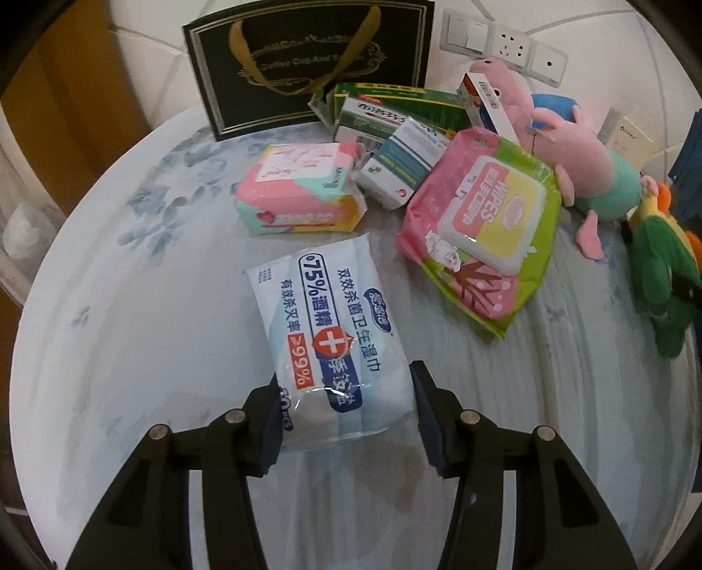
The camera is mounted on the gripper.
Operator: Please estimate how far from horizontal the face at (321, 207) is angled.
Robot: roughly 80 degrees
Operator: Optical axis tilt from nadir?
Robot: roughly 30 degrees
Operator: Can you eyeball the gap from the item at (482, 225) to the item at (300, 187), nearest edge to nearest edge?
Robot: roughly 27 millimetres
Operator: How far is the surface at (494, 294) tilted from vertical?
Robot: roughly 71 degrees
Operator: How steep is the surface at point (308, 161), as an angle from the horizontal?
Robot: roughly 4 degrees
